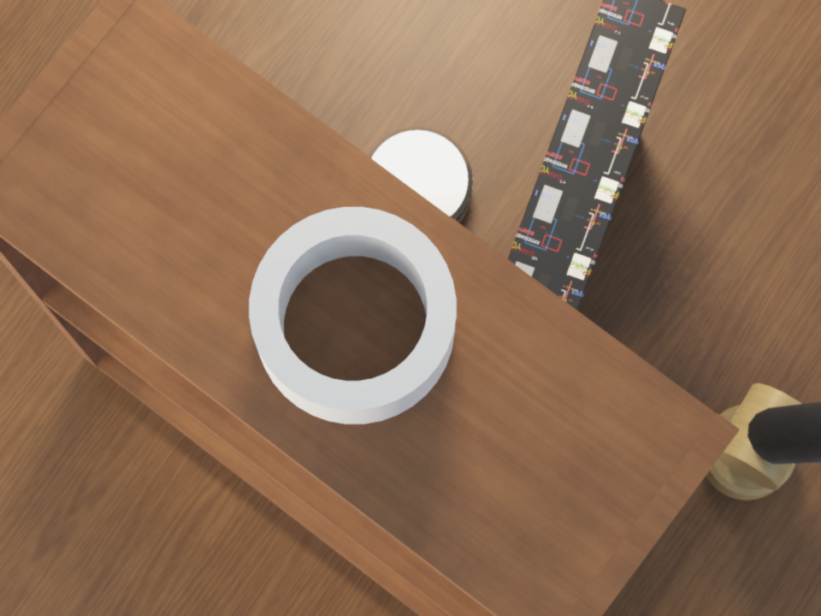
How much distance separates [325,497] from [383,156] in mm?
364

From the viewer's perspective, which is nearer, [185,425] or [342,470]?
[342,470]

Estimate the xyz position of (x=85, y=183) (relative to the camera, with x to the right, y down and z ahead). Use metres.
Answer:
(-0.174, -0.067, 1.141)

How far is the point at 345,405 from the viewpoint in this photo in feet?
3.504

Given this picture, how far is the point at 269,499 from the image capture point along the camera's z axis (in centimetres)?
159.3

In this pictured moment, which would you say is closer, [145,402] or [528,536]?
[528,536]

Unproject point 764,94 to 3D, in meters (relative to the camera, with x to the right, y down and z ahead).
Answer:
(0.278, -0.168, 1.671)

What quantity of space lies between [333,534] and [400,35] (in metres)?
0.399

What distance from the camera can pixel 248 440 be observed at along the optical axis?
1.357 metres

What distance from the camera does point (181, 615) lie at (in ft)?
5.215

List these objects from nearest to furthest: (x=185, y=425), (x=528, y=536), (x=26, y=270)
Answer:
(x=528, y=536)
(x=26, y=270)
(x=185, y=425)

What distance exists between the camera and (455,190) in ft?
5.313

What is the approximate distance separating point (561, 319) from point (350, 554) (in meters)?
0.507

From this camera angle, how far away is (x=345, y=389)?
1070 mm

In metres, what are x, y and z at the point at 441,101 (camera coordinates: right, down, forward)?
(0.025, -0.162, 1.670)

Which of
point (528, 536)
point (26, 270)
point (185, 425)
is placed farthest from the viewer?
point (185, 425)

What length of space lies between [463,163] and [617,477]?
0.556 metres

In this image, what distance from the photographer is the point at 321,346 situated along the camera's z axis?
1.123 m

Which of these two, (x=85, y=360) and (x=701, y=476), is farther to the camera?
(x=85, y=360)

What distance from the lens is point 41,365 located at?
1.628 metres

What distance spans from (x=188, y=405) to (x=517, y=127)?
0.431m

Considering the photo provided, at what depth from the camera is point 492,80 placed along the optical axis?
167.4 cm

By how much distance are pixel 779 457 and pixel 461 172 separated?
0.342m
